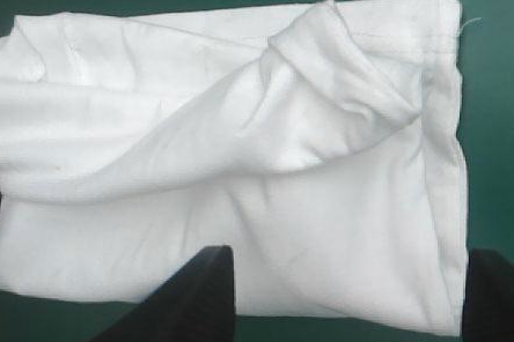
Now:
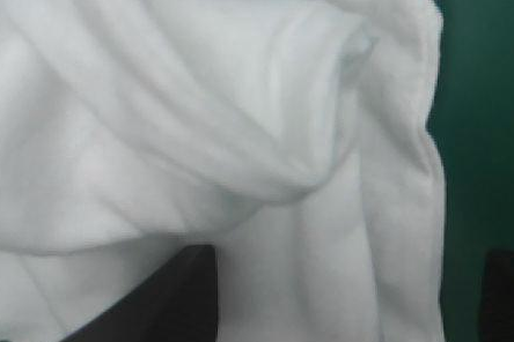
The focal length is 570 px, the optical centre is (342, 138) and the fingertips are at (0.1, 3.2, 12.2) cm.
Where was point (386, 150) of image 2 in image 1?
[431, 155]
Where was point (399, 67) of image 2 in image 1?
[440, 103]
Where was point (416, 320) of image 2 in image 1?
[452, 259]
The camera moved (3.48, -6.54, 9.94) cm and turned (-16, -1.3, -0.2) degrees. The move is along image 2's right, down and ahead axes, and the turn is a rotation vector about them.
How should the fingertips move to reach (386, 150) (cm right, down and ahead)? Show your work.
In image 1: (431, 155)
Lens distortion: small
Corrected for the turn = (431, 155) rotated by (16, 1.3, 0.2) degrees = (448, -7)
Shift in y = -7 - 150 = -157 px
Pixels from centre = -7 - 138 = -145 px
Depth = (focal length × move down - pixels from centre × move ahead) / shift = (570 × (-6.54) - (-145) × 9.94) / (-157) = (-3727.8 - (-1441.3)) / (-157) = -2286.5 / (-157) = 14.6 cm
Right of the camera = (x - centre x) × depth / focal length = (386 - 342) × 14.6 / 570 = 1.1 cm
Down from the camera = (y - centre y) × depth / focal length = (150 - 138) × 14.6 / 570 = 0.3 cm
From the fingertips = (right, down, depth) - fingertips = (1.1, 0.3, 14.6) - (0.1, 3.2, 12.2) = (1.0, -2.9, 2.4) cm
Is that point where the fingertips would close? no
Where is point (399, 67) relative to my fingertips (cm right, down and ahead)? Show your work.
In image 1: (440, 103)
Lens distortion: small
Corrected for the turn = (440, 103) rotated by (16, 1.3, 0.2) degrees = (460, -64)
Shift in y = -64 - 67 = -131 px
Pixels from centre = -64 - 138 = -202 px
Depth = (focal length × move down - pixels from centre × move ahead) / shift = (570 × (-6.54) - (-202) × 9.94) / (-131) = (-3727.8 - (-2007.88)) / (-131) = -1719.92 / (-131) = 13.1 cm
Right of the camera = (x - centre x) × depth / focal length = (399 - 342) × 13.1 / 570 = 1.3 cm
Down from the camera = (y - centre y) × depth / focal length = (67 - 138) × 13.1 / 570 = -1.6 cm
From the fingertips = (right, down, depth) - fingertips = (1.3, -1.6, 13.1) - (0.1, 3.2, 12.2) = (1.2, -4.8, 0.9) cm
Is that point where the fingertips would close? no
